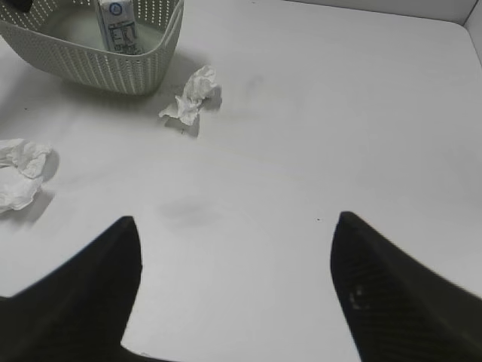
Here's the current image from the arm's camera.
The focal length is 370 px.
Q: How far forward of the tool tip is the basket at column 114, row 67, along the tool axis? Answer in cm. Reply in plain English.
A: Ignoring sideways offset, the basket at column 114, row 67 is ahead of the fingertips along the gripper's axis by 32.3cm.
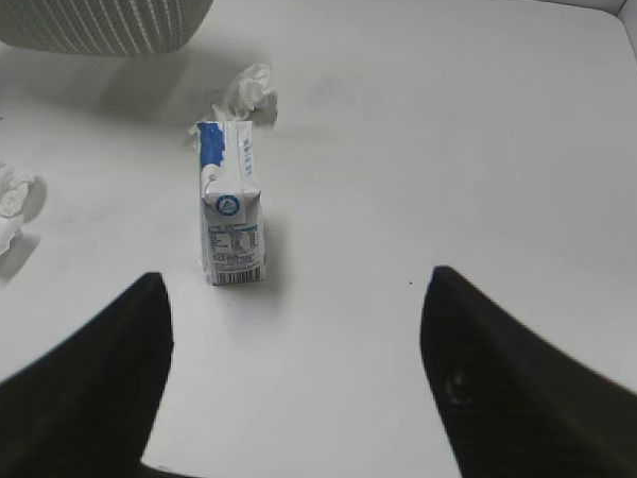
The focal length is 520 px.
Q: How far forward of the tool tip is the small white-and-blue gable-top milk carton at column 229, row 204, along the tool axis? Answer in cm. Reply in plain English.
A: Ignoring sideways offset, the small white-and-blue gable-top milk carton at column 229, row 204 is ahead of the fingertips along the gripper's axis by 16.4cm.
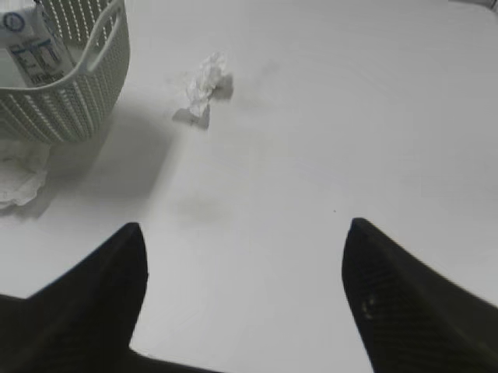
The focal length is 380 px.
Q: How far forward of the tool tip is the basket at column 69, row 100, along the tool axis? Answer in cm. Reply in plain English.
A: Ignoring sideways offset, the basket at column 69, row 100 is ahead of the fingertips along the gripper's axis by 19.3cm.
